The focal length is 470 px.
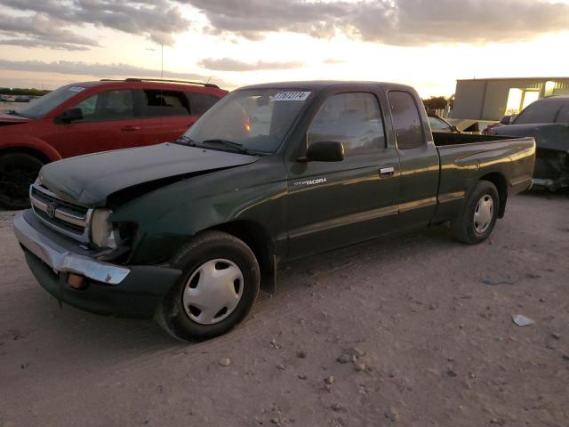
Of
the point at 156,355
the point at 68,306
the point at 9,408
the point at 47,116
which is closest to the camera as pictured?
the point at 9,408

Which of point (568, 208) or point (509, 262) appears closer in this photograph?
point (509, 262)

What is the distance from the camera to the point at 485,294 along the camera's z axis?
4.12m

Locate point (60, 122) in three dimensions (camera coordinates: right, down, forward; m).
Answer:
(-3.16, -1.29, 6.70)

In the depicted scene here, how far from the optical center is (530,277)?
451cm

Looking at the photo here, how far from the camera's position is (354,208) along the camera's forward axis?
4.02 meters

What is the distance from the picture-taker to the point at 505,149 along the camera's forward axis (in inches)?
221

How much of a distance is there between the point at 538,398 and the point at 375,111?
2.56 metres

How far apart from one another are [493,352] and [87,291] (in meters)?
2.63

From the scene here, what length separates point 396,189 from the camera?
4320mm

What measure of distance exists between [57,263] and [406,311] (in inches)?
101

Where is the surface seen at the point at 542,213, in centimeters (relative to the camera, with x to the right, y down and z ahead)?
(386, 1, 709)

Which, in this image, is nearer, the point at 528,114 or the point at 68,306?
the point at 68,306

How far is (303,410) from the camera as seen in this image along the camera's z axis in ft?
8.45

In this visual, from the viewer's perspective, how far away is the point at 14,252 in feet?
15.7

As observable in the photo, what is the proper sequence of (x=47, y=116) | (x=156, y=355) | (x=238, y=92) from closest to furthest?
(x=156, y=355), (x=238, y=92), (x=47, y=116)

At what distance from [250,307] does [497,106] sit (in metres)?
27.8

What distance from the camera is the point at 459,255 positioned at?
202 inches

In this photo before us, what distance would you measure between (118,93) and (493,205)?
17.9 feet

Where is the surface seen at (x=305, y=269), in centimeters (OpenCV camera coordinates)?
(20, 54, 460)

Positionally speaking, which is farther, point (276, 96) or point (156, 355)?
point (276, 96)

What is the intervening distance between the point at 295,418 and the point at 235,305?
99 centimetres

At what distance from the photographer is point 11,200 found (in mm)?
6613
